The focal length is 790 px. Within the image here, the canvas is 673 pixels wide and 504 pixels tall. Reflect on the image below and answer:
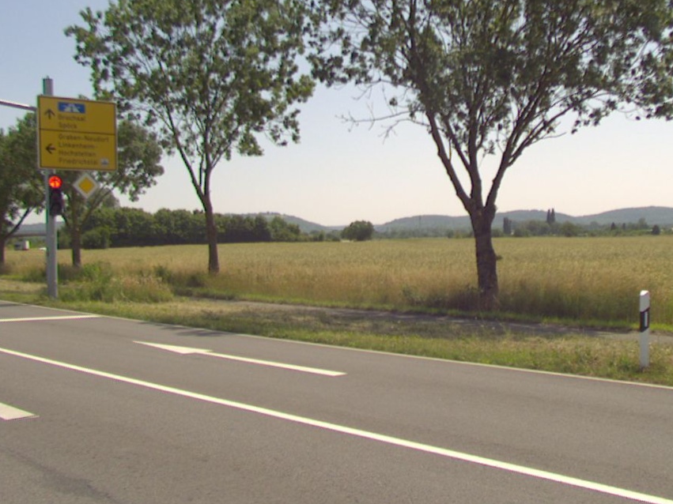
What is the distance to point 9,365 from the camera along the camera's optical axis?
10221 mm

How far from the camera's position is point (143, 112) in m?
32.7

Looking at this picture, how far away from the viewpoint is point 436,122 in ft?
68.8

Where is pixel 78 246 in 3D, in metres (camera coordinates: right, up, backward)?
(-13.91, 0.32, -43.45)

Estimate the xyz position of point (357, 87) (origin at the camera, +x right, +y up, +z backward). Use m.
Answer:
(0.67, 4.92, -24.06)

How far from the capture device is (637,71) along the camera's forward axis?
67.7 ft

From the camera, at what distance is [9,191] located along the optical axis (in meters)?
50.4

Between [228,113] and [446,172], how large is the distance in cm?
1654

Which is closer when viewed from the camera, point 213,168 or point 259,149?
point 213,168

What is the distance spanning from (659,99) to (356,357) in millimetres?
13433

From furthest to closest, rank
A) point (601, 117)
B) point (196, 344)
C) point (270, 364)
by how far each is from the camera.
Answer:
point (601, 117) > point (196, 344) > point (270, 364)

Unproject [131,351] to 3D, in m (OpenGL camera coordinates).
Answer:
(-2.97, -1.41, -11.70)

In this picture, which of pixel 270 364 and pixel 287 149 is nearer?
pixel 270 364

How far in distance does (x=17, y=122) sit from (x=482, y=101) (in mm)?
28455

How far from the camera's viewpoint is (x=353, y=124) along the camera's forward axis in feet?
78.4

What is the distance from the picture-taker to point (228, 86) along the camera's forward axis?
3457 cm

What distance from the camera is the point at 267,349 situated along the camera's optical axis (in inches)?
475

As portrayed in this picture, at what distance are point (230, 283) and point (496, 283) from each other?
12.4m

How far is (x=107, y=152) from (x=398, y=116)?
8569 mm

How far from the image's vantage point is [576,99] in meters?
21.6

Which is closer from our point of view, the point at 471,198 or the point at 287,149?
the point at 471,198

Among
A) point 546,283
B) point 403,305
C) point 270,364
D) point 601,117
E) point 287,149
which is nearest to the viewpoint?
point 270,364

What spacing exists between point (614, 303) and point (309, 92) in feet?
49.1
